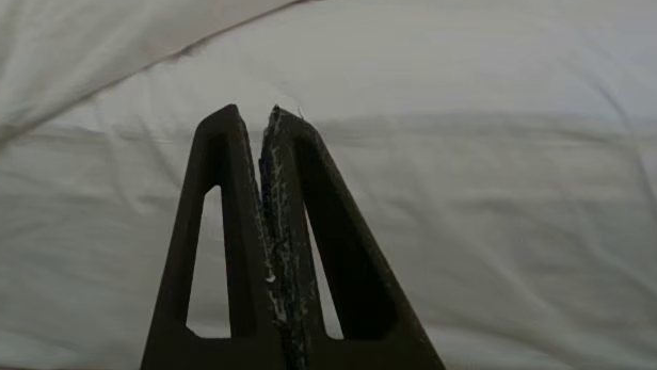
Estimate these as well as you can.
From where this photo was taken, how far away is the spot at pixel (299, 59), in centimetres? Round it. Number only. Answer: 51
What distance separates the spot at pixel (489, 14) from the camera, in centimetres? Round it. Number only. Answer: 58
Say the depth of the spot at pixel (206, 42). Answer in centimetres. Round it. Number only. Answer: 51
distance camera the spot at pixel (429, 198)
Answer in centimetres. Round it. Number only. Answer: 50
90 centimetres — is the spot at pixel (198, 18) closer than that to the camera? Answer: Yes
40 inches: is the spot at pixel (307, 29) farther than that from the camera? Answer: No
